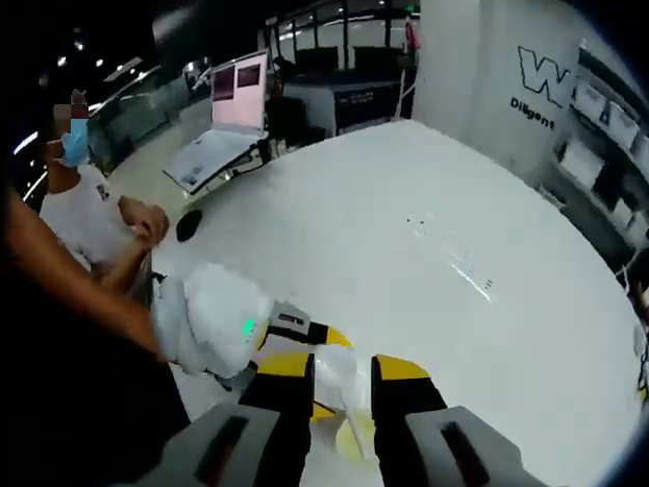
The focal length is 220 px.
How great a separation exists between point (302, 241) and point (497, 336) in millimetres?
413

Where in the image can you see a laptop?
(225, 120)

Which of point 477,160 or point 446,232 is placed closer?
point 446,232

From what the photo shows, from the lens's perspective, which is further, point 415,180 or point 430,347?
point 415,180

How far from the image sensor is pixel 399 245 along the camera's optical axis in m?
0.392

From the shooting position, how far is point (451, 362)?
276mm

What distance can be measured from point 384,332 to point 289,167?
1.390ft

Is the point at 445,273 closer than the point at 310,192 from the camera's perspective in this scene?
Yes

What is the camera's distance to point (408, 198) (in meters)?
0.451

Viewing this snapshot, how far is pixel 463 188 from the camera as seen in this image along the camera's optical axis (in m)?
0.469

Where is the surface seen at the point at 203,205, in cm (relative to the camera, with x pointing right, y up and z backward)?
(-29.1, 9.3, -47.1)

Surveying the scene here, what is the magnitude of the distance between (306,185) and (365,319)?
310mm

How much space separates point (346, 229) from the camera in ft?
1.359

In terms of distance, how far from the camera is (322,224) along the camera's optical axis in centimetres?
42.2

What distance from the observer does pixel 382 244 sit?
15.52 inches

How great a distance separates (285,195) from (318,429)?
17.41 inches

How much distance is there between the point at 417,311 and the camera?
327 millimetres

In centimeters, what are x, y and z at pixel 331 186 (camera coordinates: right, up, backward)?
(1.6, 12.6, -47.5)
